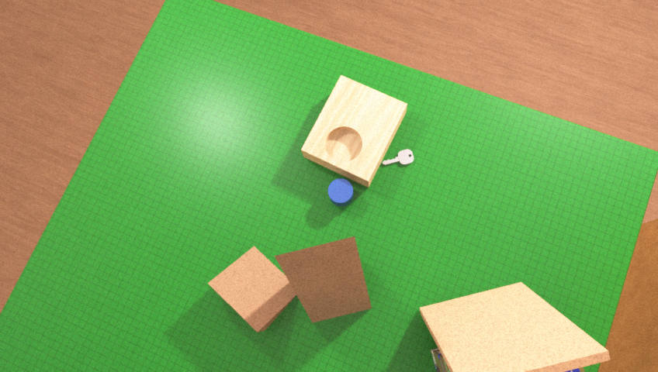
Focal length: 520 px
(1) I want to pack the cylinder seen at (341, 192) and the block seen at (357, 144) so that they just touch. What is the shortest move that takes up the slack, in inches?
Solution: 0.3
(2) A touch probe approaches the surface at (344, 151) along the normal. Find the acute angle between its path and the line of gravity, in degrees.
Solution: 0
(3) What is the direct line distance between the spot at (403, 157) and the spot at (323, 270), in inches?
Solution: 9.2
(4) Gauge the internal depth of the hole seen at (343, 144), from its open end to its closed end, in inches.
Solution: 0.5
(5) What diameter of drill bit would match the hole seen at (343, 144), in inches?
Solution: 1.9
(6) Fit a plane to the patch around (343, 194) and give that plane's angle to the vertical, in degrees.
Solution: 90
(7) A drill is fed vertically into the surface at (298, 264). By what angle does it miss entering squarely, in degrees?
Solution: 71
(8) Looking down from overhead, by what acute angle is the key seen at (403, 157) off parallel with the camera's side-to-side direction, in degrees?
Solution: 14
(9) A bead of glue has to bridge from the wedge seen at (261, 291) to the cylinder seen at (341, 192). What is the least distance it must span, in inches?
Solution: 4.5
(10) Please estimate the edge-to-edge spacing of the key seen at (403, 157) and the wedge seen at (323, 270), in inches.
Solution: 5.1
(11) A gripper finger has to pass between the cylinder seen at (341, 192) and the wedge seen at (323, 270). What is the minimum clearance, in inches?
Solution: 2.8
